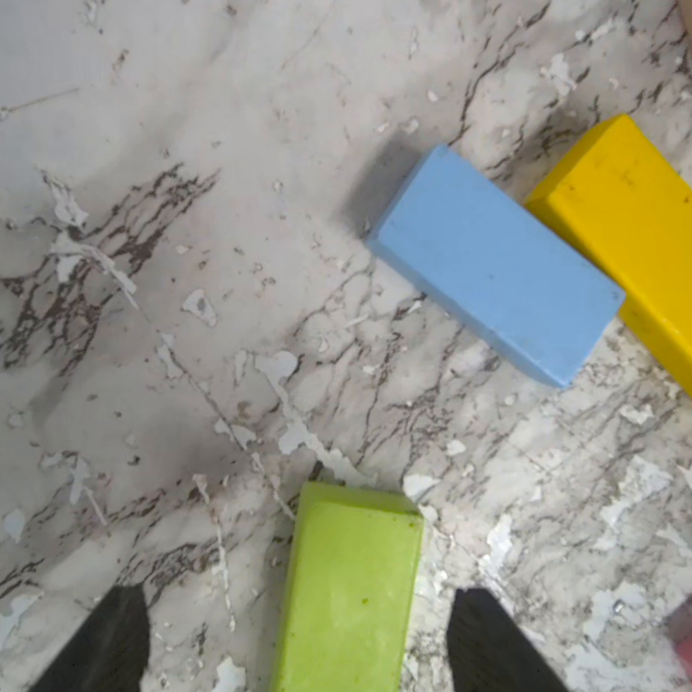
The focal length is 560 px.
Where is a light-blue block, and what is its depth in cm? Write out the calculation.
Pixel: (493, 267)
Endpoints: (399, 191), (593, 346)
Size in the image = √((593 − 399)² + (346 − 191)²) = 248 px
Actual size ≈ 6.2 cm
Distance from the camera = focal length × actual size / size in the image = 560 × 6.2 / 248 = 14.0 cm
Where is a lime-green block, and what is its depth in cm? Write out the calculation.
Pixel: (341, 622)
Endpoints: (280, 620), (407, 640)
Size in the image = √((407 − 280)² + (640 − 620)²) = 129 px
Actual size ≈ 3.1 cm
Distance from the camera = focal length × actual size / size in the image = 560 × 3.1 / 129 = 13.5 cm
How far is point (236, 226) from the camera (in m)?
0.149
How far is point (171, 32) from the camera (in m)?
0.148
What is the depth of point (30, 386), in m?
0.145
